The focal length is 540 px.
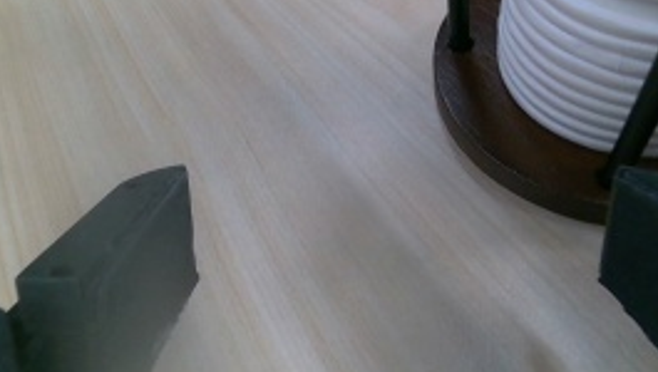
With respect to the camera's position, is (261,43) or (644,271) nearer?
(644,271)

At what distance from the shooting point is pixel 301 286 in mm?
150

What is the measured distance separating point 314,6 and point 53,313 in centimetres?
17.3

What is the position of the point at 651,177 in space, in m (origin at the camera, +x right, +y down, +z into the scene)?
(0.052, -0.001, 0.084)

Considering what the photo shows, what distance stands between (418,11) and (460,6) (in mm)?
46

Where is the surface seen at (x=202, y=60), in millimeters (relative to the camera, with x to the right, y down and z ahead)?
(-48, -48, 206)

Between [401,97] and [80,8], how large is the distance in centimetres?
15.4

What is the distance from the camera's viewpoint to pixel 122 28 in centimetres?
22.6

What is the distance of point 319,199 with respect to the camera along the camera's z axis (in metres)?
0.164

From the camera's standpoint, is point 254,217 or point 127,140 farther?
point 127,140

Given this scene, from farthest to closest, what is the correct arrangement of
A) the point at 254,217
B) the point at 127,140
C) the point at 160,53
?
the point at 160,53
the point at 127,140
the point at 254,217

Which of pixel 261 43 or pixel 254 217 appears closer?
pixel 254 217

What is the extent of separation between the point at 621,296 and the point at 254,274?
0.096 metres

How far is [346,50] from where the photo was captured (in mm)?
195

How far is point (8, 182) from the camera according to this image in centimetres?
19.1

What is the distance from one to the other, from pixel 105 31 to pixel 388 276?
16.3 cm

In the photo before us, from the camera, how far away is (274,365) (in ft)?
0.459

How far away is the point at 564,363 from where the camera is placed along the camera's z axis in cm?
12.8

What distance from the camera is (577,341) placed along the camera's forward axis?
13.0 cm

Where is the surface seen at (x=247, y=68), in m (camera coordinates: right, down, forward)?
(-0.030, -0.044, 0.200)

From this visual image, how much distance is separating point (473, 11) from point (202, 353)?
13.8 centimetres

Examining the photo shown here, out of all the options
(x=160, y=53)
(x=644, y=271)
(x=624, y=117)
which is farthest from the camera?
(x=160, y=53)

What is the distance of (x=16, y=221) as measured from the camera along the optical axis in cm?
18.1
